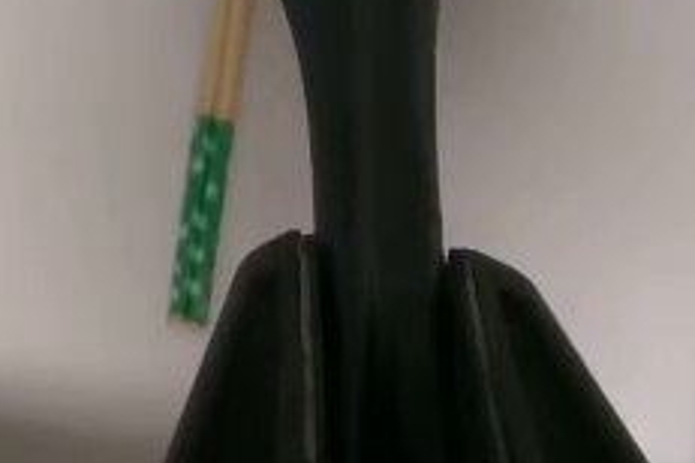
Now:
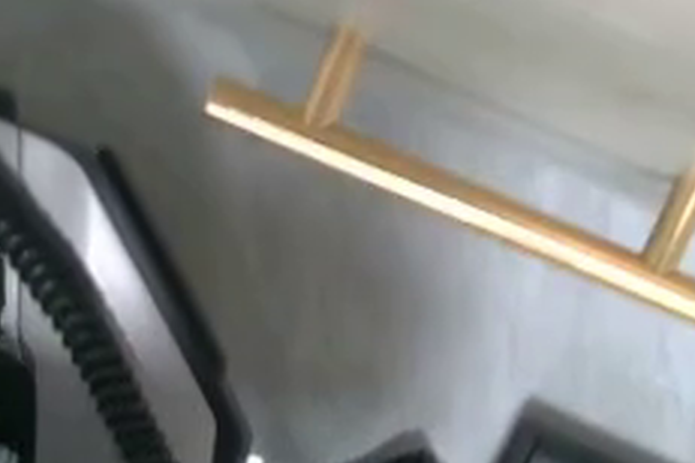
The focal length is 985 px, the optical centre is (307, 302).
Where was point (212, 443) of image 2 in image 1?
out of view
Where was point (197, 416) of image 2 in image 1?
out of view
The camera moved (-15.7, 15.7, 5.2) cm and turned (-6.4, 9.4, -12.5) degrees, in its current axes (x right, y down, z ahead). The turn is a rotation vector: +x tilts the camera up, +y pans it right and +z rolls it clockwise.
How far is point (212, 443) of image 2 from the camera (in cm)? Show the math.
Match in image 1: out of view, so can't triangulate
Estimated depth ~ 47.1 cm
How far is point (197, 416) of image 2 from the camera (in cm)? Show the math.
Match in image 1: out of view, so can't triangulate
Estimated depth ~ 46.5 cm
